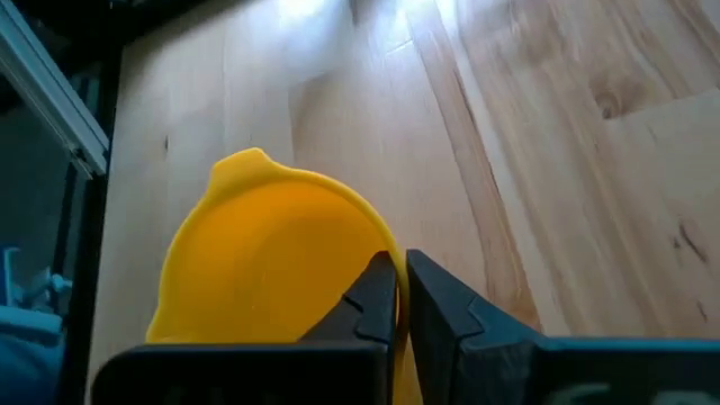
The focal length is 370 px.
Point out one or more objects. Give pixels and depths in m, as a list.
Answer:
- yellow measuring cup (270, 259): 0.126 m

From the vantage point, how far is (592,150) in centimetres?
13.5

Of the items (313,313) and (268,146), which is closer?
(313,313)

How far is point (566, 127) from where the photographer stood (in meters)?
0.14

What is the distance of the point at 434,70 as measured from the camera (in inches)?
6.73

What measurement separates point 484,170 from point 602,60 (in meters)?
0.06

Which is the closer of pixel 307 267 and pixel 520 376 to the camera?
pixel 520 376

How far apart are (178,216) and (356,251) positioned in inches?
5.23

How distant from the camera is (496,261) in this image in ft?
0.45

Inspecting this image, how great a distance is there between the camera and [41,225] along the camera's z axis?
25.2cm

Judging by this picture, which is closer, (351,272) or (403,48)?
(351,272)

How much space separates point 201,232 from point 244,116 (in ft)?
0.38

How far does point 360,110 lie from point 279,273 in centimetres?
9.2

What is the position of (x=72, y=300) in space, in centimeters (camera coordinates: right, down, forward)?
(-17.6, 5.8, 21.5)

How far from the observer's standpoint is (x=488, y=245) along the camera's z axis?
139 mm

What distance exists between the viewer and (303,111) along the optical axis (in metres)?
0.19

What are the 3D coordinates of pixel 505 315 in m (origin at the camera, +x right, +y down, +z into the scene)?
(0.026, 0.021, 0.067)

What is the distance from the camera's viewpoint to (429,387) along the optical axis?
0.08m
